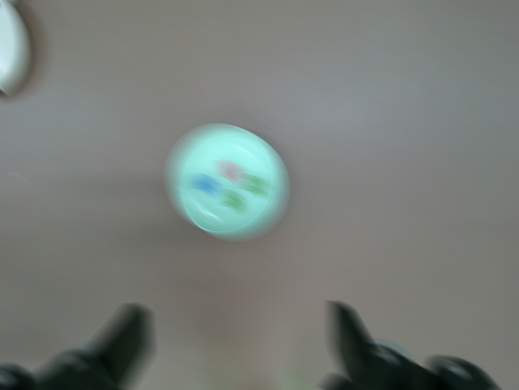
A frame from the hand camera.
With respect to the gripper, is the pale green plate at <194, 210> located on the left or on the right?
left
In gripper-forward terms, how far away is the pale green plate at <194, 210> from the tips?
0.430m
